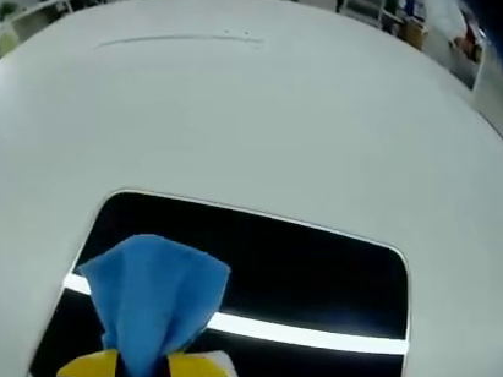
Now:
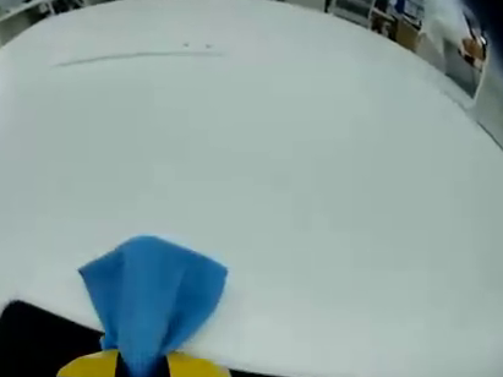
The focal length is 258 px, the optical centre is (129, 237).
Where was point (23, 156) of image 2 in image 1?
[100, 100]
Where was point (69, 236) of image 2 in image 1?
[164, 148]
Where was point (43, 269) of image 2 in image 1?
[143, 171]
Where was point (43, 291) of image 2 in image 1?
[146, 186]
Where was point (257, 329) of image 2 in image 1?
[327, 207]
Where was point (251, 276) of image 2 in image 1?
[314, 173]
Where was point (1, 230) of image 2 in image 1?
[90, 149]
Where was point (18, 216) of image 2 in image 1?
[108, 138]
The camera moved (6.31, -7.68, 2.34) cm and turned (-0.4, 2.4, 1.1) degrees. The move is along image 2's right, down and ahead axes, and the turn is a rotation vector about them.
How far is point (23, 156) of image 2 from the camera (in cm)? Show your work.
Same point in image 1: (100, 100)
Lens distortion: too large to triangulate
Depth by eye: about 24.7 cm
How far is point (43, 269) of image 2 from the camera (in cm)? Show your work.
Same point in image 1: (143, 171)
Lens distortion: small
With the camera's turn undone = (143, 171) rotated by (0.4, -2.4, -1.1) degrees = (131, 169)
Shift in y = 169 - 269 = -100 px
Pixels from centre = 169 - 237 = -68 px
Depth = (focal length * move down - pixels from centre * move ahead) / shift = (258 * (-7.68) - (-68) * 2.34) / (-100) = (-1981.44 - (-159.12)) / (-100) = -1822.32 / (-100) = 18.2 cm
